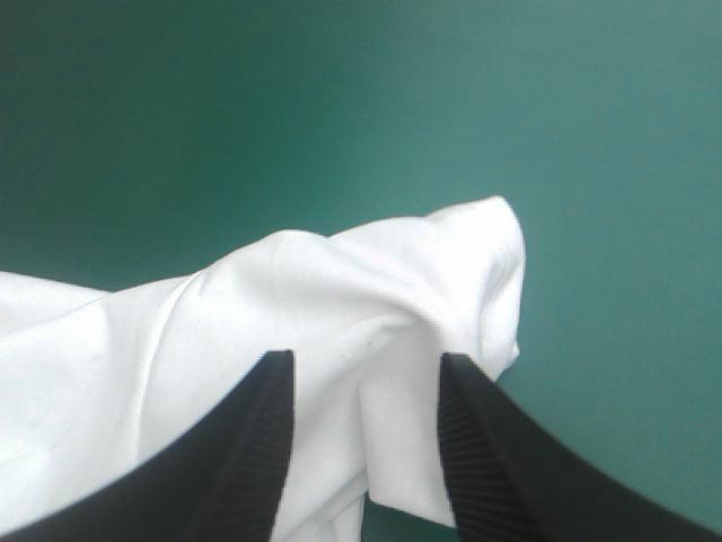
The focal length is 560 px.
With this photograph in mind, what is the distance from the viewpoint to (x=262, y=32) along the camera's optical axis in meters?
0.27

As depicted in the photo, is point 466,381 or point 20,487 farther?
point 20,487

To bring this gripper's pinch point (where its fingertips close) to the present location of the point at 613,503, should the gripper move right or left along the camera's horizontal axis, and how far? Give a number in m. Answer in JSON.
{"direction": "right", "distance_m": 0.029}

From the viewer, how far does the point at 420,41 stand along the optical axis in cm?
25.4

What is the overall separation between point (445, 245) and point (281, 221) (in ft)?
0.26

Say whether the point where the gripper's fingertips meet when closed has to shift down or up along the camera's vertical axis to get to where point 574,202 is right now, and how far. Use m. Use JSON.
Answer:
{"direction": "up", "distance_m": 0.049}

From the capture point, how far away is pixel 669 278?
21.0 cm

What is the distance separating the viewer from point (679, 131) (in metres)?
0.23

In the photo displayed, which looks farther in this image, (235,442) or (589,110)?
(589,110)

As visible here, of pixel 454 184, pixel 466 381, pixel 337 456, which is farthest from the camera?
pixel 454 184

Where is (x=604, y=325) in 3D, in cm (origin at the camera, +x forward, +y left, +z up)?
(20.7, -9.0, -3.0)

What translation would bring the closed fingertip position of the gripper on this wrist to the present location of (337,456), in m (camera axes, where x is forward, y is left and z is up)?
(0.055, 0.008, -0.035)

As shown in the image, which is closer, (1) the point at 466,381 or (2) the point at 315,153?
(1) the point at 466,381

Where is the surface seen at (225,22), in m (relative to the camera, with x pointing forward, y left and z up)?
(0.269, 0.065, 0.107)

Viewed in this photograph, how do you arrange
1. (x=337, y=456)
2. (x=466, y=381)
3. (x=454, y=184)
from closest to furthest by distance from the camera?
(x=466, y=381)
(x=337, y=456)
(x=454, y=184)

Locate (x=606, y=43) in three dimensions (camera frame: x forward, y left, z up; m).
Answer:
(0.243, -0.106, 0.087)

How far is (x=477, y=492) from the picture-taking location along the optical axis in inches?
3.54

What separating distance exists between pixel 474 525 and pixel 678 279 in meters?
0.16

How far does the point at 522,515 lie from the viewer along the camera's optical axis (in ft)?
0.22

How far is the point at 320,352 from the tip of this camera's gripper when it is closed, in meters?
0.05

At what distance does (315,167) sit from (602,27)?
0.14 m

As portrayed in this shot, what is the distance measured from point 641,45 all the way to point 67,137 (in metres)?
0.26

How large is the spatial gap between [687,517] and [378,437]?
10.9cm

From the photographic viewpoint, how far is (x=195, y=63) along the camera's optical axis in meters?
0.26

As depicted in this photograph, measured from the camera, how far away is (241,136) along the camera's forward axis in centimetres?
25.0

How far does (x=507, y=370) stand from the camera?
20.6cm

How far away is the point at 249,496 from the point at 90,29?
26.6cm
